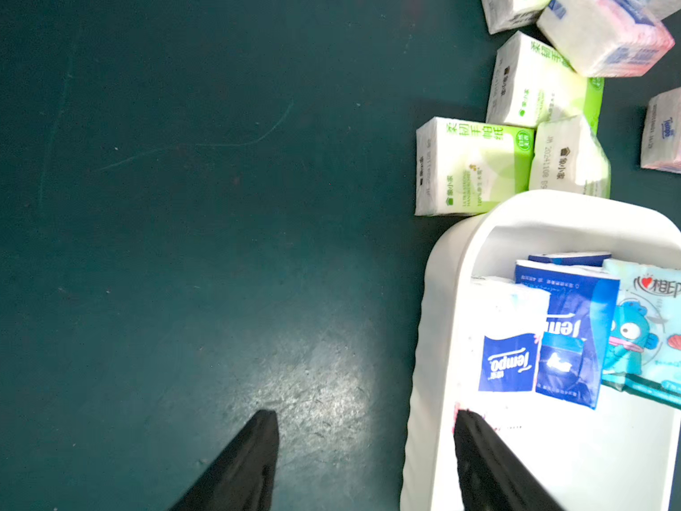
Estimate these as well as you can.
The sideways correction needed to align the end effector with the cartoon fish at (665, 335) is 16.1 centimetres right.
Depth-wise, along the approach, the cartoon fish at (665, 335) lies in front of the fingers by 6.5 centimetres.
